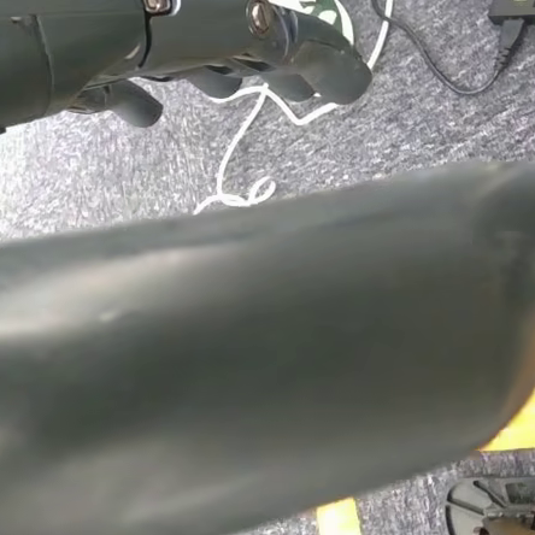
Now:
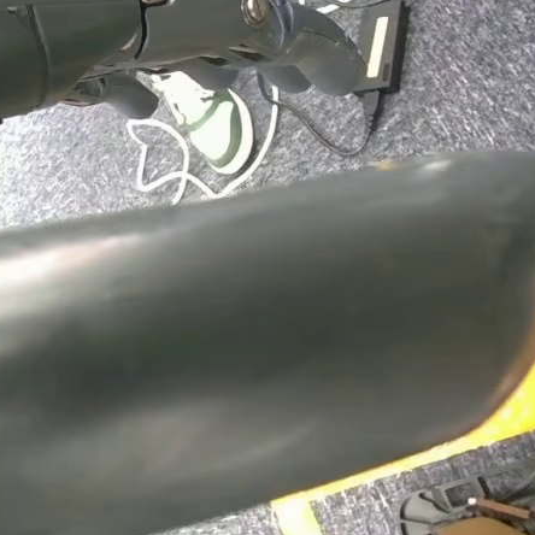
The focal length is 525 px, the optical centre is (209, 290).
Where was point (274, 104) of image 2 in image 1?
[384, 20]
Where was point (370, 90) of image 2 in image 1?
[513, 17]
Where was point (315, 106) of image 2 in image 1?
[435, 29]
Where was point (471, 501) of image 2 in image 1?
out of view
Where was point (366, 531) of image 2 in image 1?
[403, 503]
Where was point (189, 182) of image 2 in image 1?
[269, 99]
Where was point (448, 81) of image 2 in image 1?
out of view
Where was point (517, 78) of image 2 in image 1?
out of view
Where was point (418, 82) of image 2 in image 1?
out of view
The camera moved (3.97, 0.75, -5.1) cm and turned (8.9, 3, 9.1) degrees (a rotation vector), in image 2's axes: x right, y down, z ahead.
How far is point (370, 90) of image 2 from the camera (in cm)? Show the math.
Match in image 1: (513, 17)
Lens distortion: small
Without the rotation = (513, 17) rotated by (-8.9, -3, -9.1) degrees = (422, 81)
Shift in x = 422 - 370 = 52 px
Pixels from centre = 422 - 209 = 213 px
Depth = (focal length * move right - pixels from centre * move ahead) / shift = (525 * 3.97 - 213 * (-5.1)) / 52 = (2084.25 - (-1086.3)) / 52 = 3170.55 / 52 = 61.0 cm
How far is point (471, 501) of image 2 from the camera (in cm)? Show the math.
Match in image 1: out of view, so can't triangulate
Depth ~ 42.3 cm
